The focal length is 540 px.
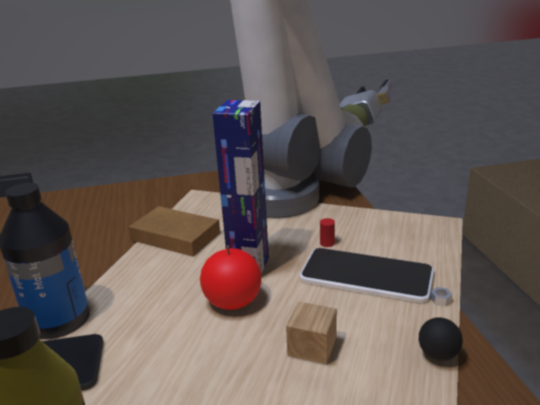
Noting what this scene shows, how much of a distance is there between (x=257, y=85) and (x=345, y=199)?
23.0 centimetres

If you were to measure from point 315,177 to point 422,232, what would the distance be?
17.8cm

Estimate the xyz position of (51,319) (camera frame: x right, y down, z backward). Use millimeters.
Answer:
(-223, 119, -548)

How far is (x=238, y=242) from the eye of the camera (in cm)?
62.1

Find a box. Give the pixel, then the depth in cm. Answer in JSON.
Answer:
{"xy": [175, 230], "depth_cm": 70.6}

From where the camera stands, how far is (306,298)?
23.66 inches

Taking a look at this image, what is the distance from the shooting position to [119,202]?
0.847m

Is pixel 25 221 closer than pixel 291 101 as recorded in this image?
Yes

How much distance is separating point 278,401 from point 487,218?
165.1 centimetres

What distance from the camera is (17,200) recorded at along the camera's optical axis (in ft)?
1.660

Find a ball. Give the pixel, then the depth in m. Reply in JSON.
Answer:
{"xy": [440, 338], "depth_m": 0.485}

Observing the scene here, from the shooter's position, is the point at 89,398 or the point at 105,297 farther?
the point at 105,297

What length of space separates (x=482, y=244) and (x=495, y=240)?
0.301 ft

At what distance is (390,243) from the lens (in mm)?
696

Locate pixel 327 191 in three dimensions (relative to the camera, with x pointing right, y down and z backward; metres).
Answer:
(0.091, -0.017, -0.845)

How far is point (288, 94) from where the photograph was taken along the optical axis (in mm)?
714

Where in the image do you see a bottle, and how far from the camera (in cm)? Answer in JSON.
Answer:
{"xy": [43, 263], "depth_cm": 52.1}

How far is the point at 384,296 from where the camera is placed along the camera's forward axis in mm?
594

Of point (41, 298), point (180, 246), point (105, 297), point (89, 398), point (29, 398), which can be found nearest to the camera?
point (29, 398)

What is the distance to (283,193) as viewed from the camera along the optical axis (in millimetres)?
762
